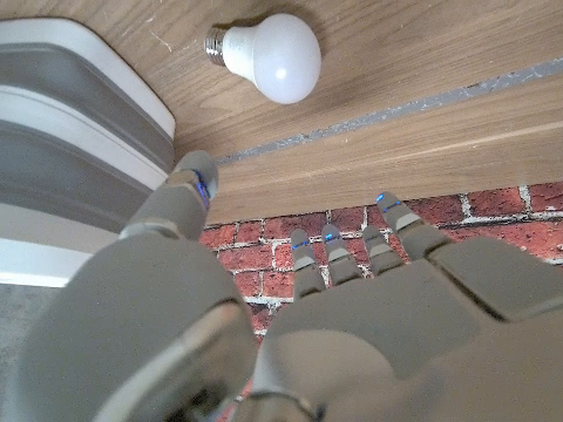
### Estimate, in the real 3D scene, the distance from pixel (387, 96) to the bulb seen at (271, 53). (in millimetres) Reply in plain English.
distance from pixel (387, 96) to the bulb seen at (271, 53) is roughly 154 millimeters

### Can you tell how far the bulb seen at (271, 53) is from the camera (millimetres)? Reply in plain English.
The distance from the camera to the bulb seen at (271, 53) is 195 millimeters.

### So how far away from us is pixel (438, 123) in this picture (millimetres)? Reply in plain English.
Pixel (438, 123) has a depth from the camera of 313 millimeters.

